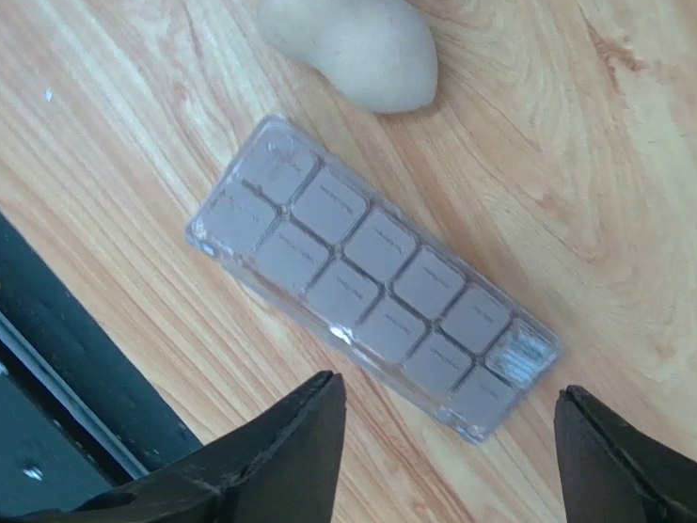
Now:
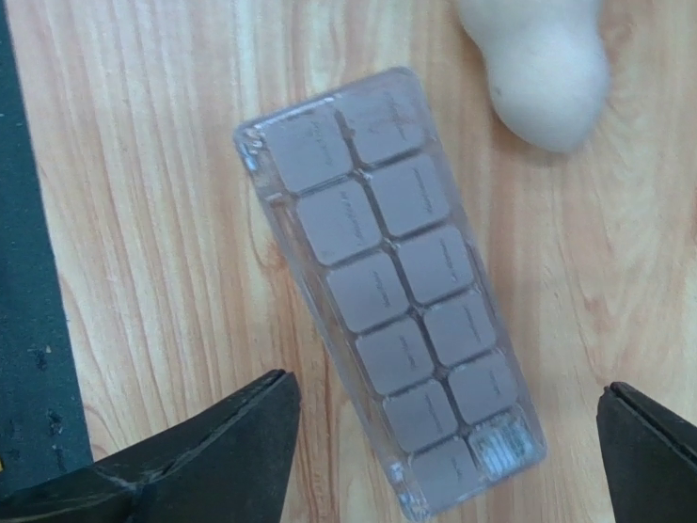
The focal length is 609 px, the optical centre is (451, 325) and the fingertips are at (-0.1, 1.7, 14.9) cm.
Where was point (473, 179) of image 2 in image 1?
[381, 159]
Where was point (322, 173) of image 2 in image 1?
[257, 229]
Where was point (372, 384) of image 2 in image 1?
[384, 360]
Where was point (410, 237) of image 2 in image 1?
[348, 239]
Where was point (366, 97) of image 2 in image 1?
[254, 157]
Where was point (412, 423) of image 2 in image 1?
[433, 373]
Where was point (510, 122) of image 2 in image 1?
[366, 110]
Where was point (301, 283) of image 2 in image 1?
[293, 314]
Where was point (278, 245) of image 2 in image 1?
[263, 297]
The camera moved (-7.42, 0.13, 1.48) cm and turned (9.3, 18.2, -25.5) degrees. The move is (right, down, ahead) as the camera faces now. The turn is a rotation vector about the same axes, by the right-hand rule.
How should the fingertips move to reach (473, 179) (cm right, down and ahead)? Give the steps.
Same point in image 1: (381, 159)
Lens distortion: small
With the camera's turn undone = (381, 159) rotated by (-9.3, -18.2, 25.5) degrees = (246, 193)
Parallax in x = 246 − 473 = -227 px
Pixels from centre = 246 − 451 = -205 px
Depth = (focal length × move right − pixels from centre × move ahead) / parallax = (609 × (-7.42) − (-205) × 1.48) / (-227) = (-4518.78 − (-303.4)) / (-227) = -4215.38 / (-227) = 18.6 cm
Right of the camera = (x − centre x) × depth / focal length = (473 − 451) × 18.6 / 609 = 0.7 cm
Down from the camera = (y − centre y) × depth / focal length = (179 − 325) × 18.6 / 609 = -4.5 cm
Offset = (right, down, depth) − fingertips = (0.7, -4.5, 18.6) − (-0.1, 1.7, 14.9) = (0.8, -6.2, 3.7) cm
Would the fingertips close on that exact spot? no
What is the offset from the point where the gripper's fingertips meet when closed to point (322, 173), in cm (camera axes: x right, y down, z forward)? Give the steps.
Same point in image 1: (257, 229)
Lens distortion: small
With the camera's turn undone = (257, 229) rotated by (-9.3, -18.2, 25.5) degrees = (77, 189)
Parallax in x = 77 − 322 = -245 px
Pixels from centre = 77 − 451 = -374 px
Depth = (focal length × move right − pixels from centre × move ahead) / parallax = (609 × (-7.42) − (-374) × 1.48) / (-245) = (-4518.78 − (-553.52)) / (-245) = -3965.26 / (-245) = 16.2 cm
Right of the camera = (x − centre x) × depth / focal length = (322 − 451) × 16.2 / 609 = -3.4 cm
Down from the camera = (y − centre y) × depth / focal length = (173 − 325) × 16.2 / 609 = -4.0 cm
Offset = (right, down, depth) − fingertips = (-3.4, -4.0, 16.2) − (-0.1, 1.7, 14.9) = (-3.3, -5.7, 1.3) cm
Would the fingertips close on that exact spot? no
